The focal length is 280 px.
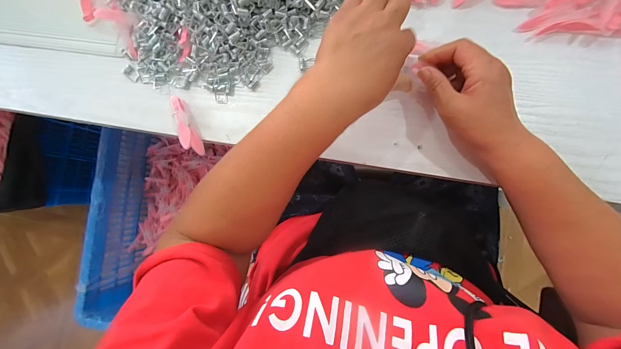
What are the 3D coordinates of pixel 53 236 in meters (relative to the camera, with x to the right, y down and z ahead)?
(-1.082, 0.263, 1.178)

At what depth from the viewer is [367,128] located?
33.1cm

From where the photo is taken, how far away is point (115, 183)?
0.773 meters

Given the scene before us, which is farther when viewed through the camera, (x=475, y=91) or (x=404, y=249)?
(x=404, y=249)

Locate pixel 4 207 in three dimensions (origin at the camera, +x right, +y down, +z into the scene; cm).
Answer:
(-87.9, 9.4, 80.6)

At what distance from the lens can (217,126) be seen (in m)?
0.355

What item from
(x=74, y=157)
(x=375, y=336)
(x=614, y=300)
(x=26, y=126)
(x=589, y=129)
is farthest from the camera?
(x=74, y=157)

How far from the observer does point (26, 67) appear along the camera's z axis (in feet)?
1.295

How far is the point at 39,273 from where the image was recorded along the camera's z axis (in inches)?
45.42

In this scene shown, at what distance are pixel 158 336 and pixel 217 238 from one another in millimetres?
92

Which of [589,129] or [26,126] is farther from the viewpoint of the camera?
[26,126]

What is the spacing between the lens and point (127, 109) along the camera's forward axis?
0.374 metres

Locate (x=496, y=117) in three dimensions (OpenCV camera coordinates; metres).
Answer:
(0.168, -0.051, 0.254)

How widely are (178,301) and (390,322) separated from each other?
0.531ft

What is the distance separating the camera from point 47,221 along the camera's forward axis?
114.6cm

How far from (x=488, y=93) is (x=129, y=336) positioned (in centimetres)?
33.8

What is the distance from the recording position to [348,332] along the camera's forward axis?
21.3 centimetres

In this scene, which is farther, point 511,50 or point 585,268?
point 511,50

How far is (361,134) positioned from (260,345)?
9.28 inches

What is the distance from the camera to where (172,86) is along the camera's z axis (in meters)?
0.366

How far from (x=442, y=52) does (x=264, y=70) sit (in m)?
0.202

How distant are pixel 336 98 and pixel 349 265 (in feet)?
0.491

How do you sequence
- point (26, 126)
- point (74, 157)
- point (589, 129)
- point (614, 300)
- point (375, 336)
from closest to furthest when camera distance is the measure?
point (375, 336), point (614, 300), point (589, 129), point (26, 126), point (74, 157)
